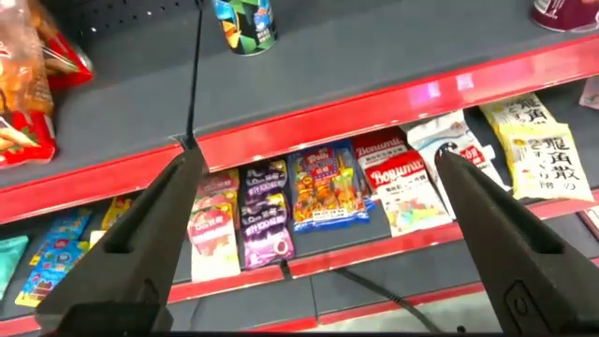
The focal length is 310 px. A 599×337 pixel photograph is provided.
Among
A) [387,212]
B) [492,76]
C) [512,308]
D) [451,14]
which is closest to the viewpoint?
[512,308]

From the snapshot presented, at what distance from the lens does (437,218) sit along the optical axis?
2.026 ft

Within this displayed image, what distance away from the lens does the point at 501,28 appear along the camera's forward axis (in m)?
0.306

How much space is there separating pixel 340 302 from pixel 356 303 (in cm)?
4.8

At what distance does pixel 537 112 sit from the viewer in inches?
27.34

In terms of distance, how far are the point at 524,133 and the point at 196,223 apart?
0.761 meters

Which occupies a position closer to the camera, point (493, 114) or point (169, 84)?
point (169, 84)

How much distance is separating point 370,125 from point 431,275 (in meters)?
0.786

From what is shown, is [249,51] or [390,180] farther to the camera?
[390,180]

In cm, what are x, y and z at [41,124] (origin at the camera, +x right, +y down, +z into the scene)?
(-30.5, -6.0, 35.9)

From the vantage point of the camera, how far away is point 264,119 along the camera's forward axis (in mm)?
311

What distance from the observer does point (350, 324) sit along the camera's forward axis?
96.5 centimetres

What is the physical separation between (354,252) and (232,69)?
43.8 cm

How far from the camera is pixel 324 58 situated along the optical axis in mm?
338

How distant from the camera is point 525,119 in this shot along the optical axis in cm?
69.0

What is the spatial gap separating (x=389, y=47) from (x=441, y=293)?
83.6 centimetres

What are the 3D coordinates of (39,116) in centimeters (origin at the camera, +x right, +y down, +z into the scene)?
(-31.2, -7.0, 36.5)

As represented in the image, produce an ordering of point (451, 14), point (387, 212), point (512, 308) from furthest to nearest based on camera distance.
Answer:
1. point (387, 212)
2. point (451, 14)
3. point (512, 308)

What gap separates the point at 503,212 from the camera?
0.092 meters

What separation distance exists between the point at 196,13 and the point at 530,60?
0.450 meters

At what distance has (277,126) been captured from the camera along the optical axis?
1.028 feet

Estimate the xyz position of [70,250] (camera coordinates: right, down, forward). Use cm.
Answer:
(-55.7, 18.4, 74.0)

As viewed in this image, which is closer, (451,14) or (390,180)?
(451,14)
